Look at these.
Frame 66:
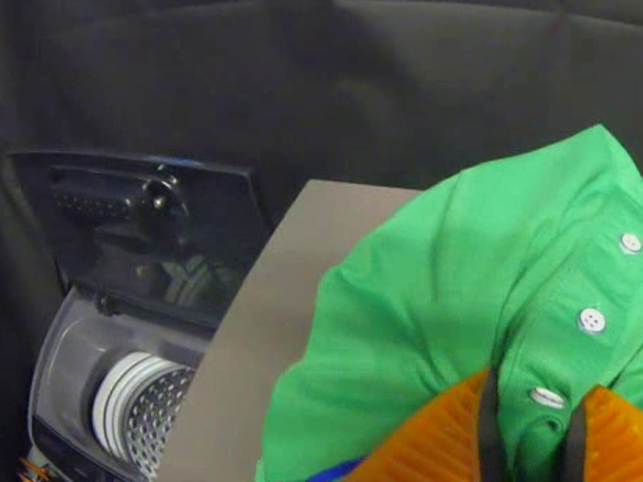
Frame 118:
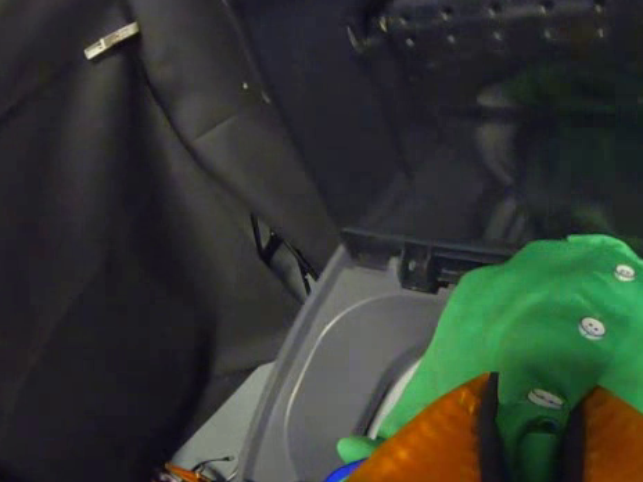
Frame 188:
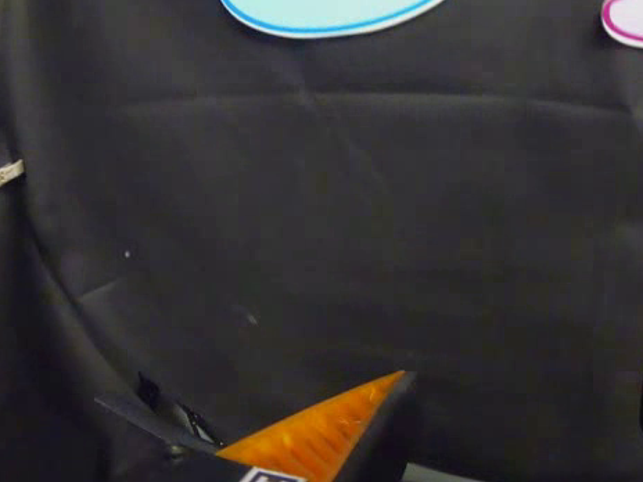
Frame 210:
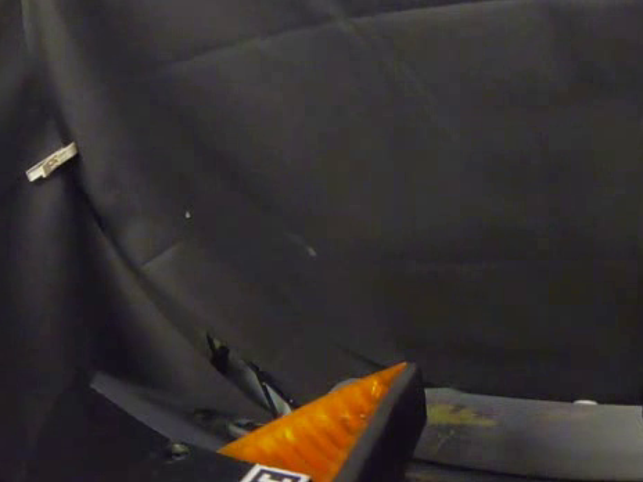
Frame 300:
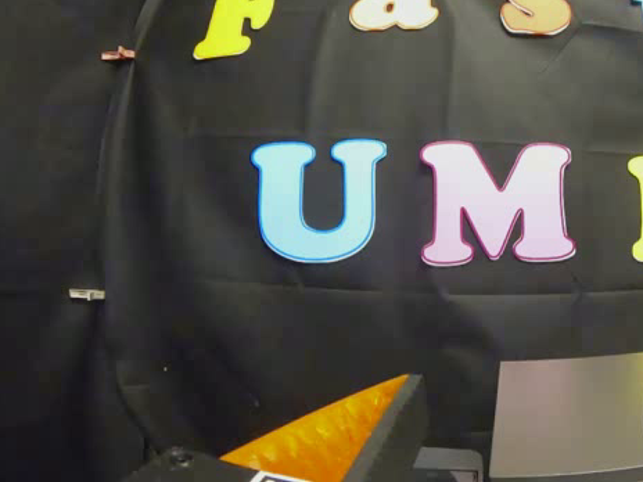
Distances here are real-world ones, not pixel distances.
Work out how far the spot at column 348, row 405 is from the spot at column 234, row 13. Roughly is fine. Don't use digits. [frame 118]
Three hundred nineteen millimetres.
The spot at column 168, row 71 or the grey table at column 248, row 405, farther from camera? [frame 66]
The spot at column 168, row 71.
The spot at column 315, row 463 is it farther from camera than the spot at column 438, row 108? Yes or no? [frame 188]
No.
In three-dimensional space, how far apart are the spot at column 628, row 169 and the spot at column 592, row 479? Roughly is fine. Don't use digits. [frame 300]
Eight hundred ninety-five millimetres.
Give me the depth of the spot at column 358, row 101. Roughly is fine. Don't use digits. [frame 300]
One thousand sixty-four millimetres.
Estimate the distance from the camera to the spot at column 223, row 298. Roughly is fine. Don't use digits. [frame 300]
One thousand one hundred two millimetres.
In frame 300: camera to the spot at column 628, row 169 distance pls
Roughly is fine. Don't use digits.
Eight hundred fifty-eight millimetres.
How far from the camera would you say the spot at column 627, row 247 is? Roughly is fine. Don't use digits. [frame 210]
Four hundred seventy millimetres.
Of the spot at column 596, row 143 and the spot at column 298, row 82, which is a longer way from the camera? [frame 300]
The spot at column 298, row 82.
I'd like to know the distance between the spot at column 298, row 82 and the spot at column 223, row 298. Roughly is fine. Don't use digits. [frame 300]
Six hundred twenty-seven millimetres.
